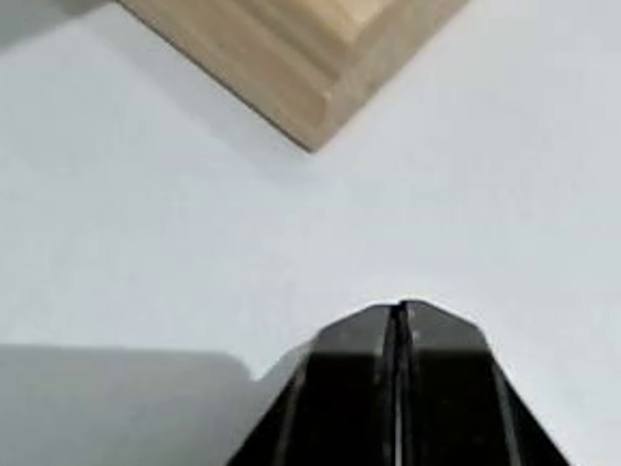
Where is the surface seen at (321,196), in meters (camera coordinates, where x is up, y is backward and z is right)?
(0.006, -0.106, 0.002)

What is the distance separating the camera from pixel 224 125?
11.0cm

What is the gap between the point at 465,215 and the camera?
10.7 centimetres

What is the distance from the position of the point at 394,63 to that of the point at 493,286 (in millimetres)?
42

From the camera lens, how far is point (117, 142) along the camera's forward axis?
0.350 feet

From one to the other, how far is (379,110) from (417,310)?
0.04 meters

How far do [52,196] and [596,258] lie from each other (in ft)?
0.28

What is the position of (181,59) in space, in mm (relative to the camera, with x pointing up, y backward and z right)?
(29, -114, -21)

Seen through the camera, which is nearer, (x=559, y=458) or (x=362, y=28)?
(x=559, y=458)

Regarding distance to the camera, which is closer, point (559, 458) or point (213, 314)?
point (559, 458)

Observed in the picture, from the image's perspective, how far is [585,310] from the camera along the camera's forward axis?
0.333 feet

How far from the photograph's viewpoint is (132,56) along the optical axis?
0.11 meters

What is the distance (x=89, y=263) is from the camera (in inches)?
3.87

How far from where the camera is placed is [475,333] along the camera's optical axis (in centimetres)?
8.5

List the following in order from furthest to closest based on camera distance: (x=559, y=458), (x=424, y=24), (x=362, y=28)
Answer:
(x=424, y=24)
(x=362, y=28)
(x=559, y=458)

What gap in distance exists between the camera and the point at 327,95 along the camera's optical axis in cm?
10.0

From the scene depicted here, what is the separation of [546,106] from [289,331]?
0.209 feet

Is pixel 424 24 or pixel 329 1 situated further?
pixel 424 24

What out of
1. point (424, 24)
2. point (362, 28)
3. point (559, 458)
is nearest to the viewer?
point (559, 458)

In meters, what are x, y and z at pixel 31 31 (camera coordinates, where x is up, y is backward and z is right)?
(0.032, -0.113, -0.044)

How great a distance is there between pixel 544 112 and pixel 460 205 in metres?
0.03

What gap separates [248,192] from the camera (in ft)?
0.34
